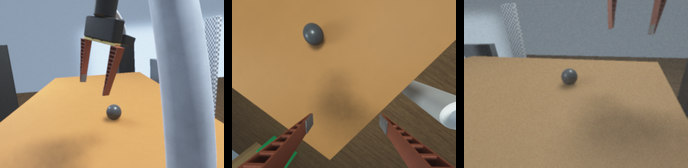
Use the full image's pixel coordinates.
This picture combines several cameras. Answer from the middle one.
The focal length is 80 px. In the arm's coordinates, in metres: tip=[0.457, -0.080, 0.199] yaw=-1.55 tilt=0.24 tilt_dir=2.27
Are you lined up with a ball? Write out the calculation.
Ball: at (313, 34)
Spot straight below the gripper: (355, 85)
Error right in the image ~ -0.108 m
Error up in the image ~ 0.147 m
Image right, in the arm's axes = (cos(yaw), sin(yaw)) = (cos(-1.55), sin(-1.55)) = (0.021, -1.000)
Image up, in the arm's axes = (-sin(yaw), cos(yaw)) = (1.000, 0.021)
Move = error right * image right + error up * image up = -0.108 * (0.021, -1.000) + 0.147 * (1.000, 0.021) = (0.145, 0.111) m
Target = tip + move = (0.457, -0.080) + (0.145, 0.111) = (0.602, 0.031) m
Distance to move = sqrt(0.145**2 + 0.111**2) = 0.183 m
Lined up (within 0.02 m)? 0.183 >= 0.02, so no
